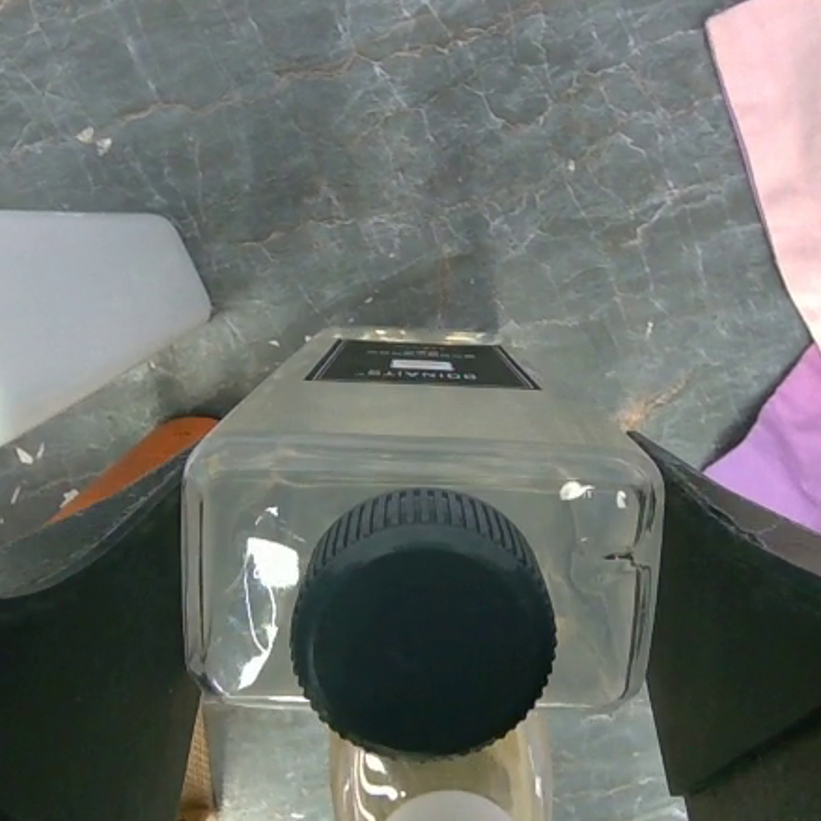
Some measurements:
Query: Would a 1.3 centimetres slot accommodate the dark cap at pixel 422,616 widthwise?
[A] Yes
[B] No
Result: B
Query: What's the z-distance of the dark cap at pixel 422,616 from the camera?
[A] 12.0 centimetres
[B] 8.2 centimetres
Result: B
